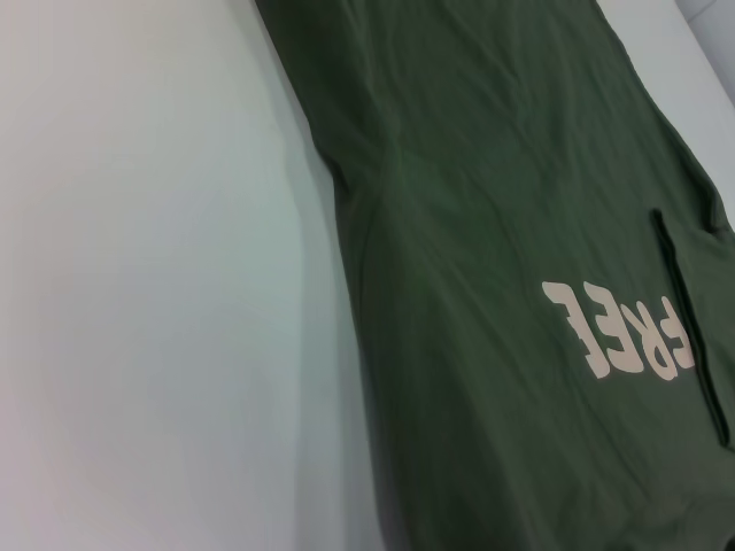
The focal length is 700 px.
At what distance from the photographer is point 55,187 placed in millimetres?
205

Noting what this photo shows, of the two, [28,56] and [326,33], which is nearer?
[28,56]

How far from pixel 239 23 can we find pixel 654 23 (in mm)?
703

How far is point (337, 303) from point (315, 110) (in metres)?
0.095

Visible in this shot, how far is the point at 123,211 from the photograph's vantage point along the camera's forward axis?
21.6cm

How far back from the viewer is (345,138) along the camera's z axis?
30.1 centimetres

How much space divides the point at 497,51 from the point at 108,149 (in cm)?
31.6

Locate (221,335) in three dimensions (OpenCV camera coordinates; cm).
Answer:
(-4.3, 1.7, 21.9)

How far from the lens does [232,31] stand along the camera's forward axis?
0.295 m

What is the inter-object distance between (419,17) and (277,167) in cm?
19.3

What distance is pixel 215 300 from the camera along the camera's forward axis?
22.3cm

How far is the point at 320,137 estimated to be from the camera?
30.0 cm

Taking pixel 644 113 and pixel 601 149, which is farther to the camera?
pixel 644 113

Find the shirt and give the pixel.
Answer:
(494,231)

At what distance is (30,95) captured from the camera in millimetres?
213

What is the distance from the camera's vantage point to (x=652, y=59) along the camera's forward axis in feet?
2.492

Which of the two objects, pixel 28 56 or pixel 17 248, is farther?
pixel 28 56

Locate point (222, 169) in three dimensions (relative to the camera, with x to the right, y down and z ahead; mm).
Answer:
(-50, -40, 252)
